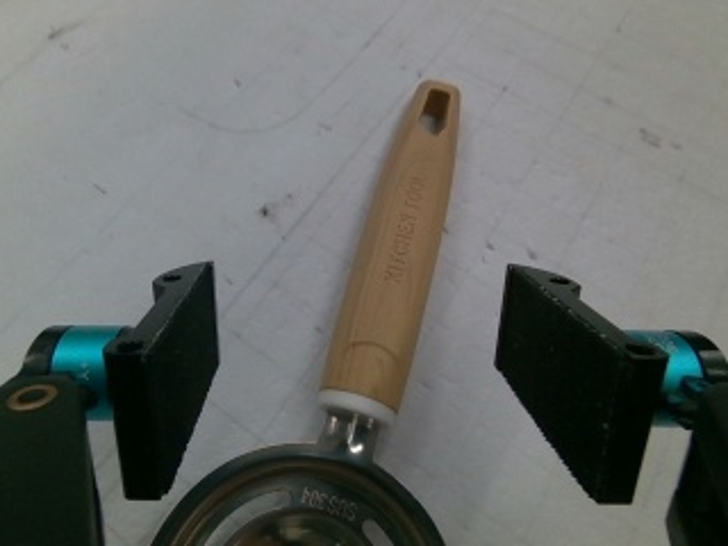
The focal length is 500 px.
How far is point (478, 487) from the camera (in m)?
0.131
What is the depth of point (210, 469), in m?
0.130
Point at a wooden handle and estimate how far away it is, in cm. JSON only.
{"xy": [390, 278], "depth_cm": 13.4}
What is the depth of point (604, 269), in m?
0.159
